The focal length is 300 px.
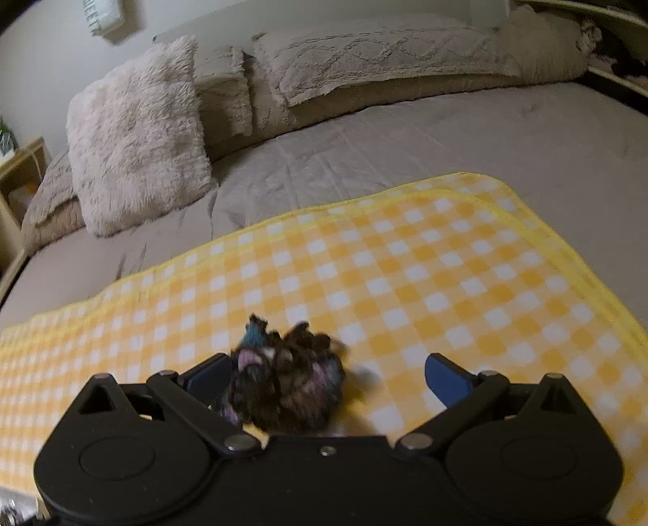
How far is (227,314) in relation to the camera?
286mm

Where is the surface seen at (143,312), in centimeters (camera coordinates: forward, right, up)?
(31.8, -23.0, -4.0)

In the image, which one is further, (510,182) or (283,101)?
(283,101)

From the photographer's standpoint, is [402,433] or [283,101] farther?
[283,101]

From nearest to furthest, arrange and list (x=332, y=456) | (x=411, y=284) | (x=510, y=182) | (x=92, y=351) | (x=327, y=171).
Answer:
(x=332, y=456) < (x=411, y=284) < (x=92, y=351) < (x=510, y=182) < (x=327, y=171)

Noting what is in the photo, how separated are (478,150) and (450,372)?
435 mm

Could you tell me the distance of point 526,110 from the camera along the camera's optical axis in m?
0.51

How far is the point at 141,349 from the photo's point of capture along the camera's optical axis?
27.9cm

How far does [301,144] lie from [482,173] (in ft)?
1.19

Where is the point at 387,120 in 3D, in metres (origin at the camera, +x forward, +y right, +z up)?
(0.563, 0.120, 0.337)

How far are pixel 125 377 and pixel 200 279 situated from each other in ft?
0.48

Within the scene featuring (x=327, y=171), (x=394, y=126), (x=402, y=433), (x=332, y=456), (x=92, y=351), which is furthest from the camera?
(x=394, y=126)

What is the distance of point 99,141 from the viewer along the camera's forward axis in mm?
413

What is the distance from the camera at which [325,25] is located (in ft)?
2.00

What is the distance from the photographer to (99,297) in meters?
0.36

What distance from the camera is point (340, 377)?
0.19 m

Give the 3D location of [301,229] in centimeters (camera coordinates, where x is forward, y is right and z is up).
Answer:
(34.9, -3.4, 6.0)

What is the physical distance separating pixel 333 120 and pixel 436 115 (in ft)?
0.79

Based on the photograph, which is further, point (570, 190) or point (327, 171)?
point (327, 171)

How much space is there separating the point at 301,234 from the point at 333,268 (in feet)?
0.23

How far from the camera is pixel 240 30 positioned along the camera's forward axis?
0.68 meters

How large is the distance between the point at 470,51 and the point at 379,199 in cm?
63.5

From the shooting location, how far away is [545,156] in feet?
1.21
